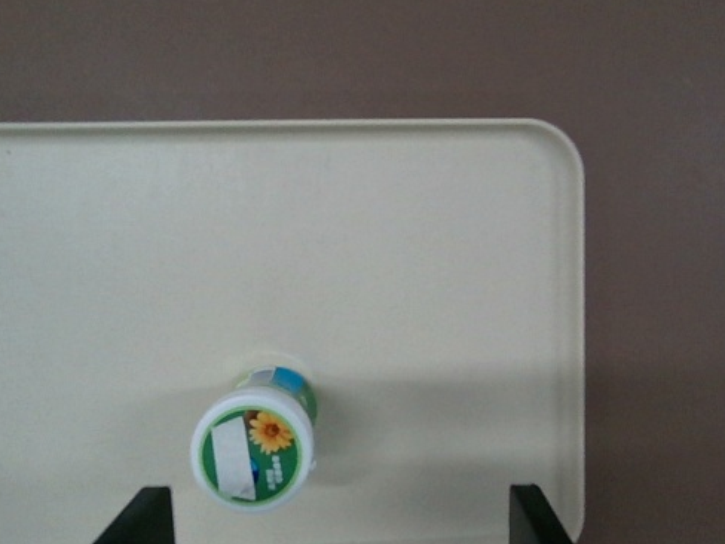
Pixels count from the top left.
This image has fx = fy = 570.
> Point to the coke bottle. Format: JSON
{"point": null}
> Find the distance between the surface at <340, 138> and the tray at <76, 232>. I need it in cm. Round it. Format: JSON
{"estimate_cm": 16}
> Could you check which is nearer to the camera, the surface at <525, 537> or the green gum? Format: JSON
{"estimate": "surface at <525, 537>"}
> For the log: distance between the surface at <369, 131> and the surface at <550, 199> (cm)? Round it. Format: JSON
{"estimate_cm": 11}
